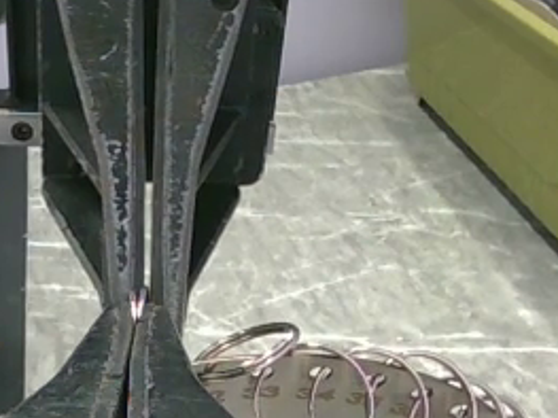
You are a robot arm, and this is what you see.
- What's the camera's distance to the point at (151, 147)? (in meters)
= 0.173
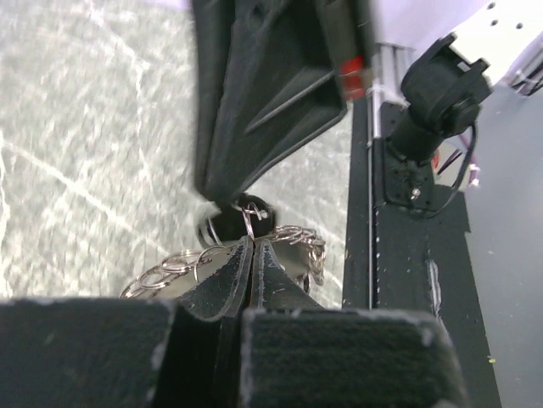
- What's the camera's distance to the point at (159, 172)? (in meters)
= 0.392
